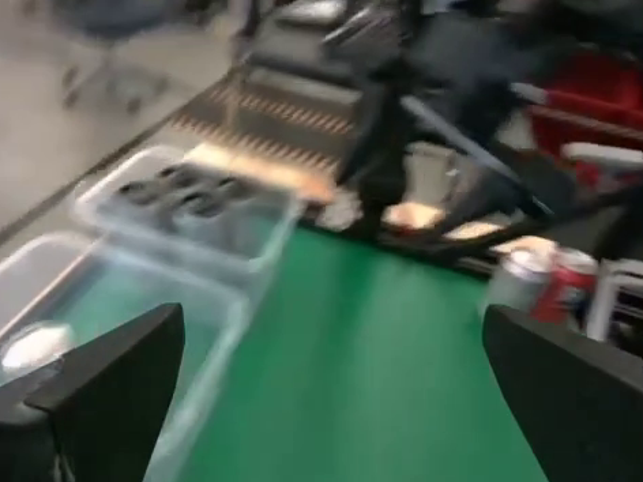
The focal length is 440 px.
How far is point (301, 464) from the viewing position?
1.554 ft

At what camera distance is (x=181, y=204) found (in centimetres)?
54.6

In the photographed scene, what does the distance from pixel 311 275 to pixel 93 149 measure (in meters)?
2.282

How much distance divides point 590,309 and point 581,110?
6.713ft

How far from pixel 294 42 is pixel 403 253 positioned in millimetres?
740

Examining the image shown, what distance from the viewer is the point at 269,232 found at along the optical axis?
621 millimetres

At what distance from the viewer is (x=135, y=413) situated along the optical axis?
3.08 inches

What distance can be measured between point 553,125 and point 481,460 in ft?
7.701

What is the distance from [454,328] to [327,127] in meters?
2.627

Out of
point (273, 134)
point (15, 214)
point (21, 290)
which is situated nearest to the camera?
point (21, 290)

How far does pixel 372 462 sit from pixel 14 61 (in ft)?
12.917

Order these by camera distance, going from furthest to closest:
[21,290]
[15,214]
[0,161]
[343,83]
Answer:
[0,161] > [15,214] > [343,83] > [21,290]

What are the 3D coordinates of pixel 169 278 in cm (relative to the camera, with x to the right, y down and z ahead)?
(-16.0, 3.9, 45.6)

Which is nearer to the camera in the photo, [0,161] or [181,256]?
[181,256]

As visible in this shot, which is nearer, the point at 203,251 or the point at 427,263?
the point at 203,251

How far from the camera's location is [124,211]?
523 millimetres

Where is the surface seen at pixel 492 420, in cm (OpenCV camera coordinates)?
(21.3, 22.5, 56.0)

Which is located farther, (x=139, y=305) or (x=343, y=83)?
(x=343, y=83)

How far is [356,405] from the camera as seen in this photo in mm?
543

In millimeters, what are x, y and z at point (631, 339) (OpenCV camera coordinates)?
(519, 166, 762)

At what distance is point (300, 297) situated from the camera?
66.9cm

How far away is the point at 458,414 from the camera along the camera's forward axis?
559mm

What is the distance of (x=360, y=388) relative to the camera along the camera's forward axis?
0.563 metres
